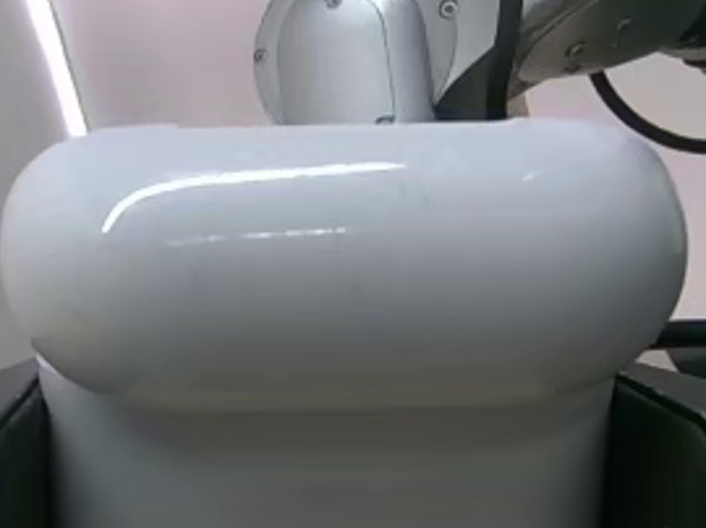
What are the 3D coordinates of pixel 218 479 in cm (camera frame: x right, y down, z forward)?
(-1.1, 1.8, 8.5)

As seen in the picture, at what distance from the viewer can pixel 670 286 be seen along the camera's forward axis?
79 millimetres

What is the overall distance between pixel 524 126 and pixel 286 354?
25 millimetres

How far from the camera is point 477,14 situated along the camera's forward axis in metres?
0.28

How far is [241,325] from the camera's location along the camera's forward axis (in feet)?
0.24

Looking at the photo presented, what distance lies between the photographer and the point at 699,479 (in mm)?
79

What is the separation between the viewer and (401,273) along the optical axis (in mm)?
75

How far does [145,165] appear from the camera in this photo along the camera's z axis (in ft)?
0.25

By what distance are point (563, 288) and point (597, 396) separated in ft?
0.05

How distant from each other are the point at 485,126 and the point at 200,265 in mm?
24

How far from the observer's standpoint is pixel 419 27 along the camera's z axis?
0.28 metres

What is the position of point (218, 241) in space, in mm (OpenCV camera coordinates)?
(-10, -2, 74)

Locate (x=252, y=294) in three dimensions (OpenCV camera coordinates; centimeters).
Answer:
(-0.7, 0.2, 7.4)

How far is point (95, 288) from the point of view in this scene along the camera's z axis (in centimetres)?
7.3

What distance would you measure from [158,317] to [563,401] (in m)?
0.03

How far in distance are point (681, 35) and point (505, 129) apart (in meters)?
0.26

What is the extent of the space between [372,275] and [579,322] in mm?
15

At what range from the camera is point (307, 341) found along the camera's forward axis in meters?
0.08
